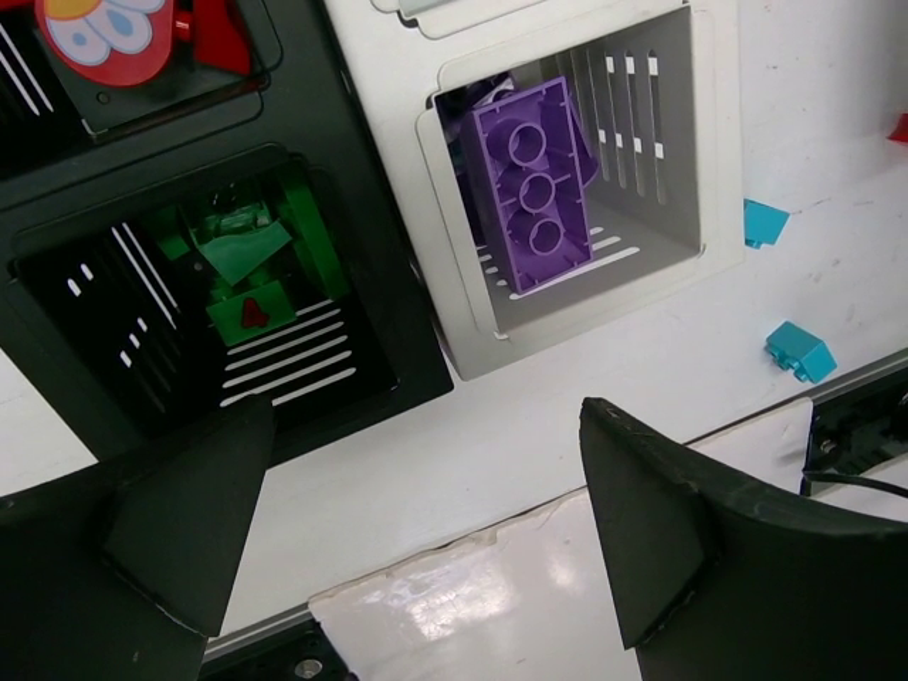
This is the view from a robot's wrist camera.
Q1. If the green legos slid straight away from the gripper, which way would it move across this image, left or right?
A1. left

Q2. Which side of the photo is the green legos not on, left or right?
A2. right

